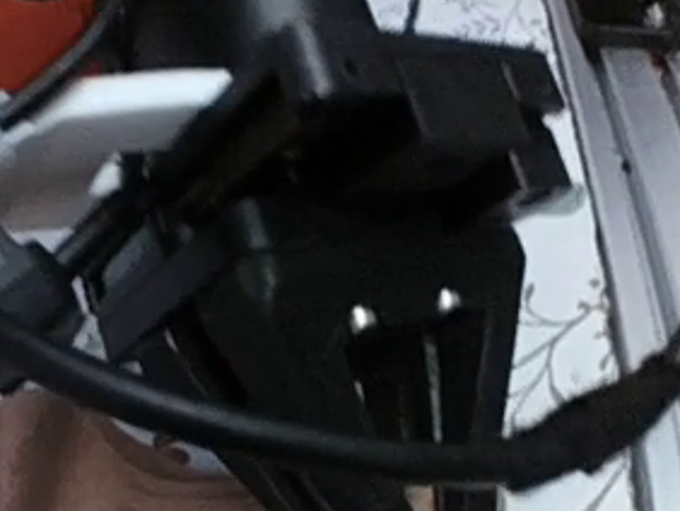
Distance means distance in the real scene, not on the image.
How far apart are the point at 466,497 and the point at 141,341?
0.233ft

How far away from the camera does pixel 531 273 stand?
243 millimetres

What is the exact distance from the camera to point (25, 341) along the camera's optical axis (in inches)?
3.13

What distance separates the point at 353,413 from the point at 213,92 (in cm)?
5.8

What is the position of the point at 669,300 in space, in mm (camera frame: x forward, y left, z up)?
(231, -98, -12)

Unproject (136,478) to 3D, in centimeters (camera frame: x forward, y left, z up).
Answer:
(18.5, 4.8, -5.2)

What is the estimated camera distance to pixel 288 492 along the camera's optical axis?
148 millimetres

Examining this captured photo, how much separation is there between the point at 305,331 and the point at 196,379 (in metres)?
0.03

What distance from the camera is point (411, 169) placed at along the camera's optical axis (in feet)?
0.45

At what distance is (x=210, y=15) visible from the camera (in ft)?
0.49

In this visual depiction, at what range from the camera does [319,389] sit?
132 millimetres

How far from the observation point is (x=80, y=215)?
6.04 inches

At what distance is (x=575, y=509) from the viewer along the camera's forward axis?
18.2 cm

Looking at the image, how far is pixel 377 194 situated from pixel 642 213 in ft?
0.50

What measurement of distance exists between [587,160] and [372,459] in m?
0.22

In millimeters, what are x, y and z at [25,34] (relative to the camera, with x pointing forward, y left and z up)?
(320, 130, 95)

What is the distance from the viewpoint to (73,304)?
0.12 meters

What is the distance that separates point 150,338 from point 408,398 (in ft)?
0.18
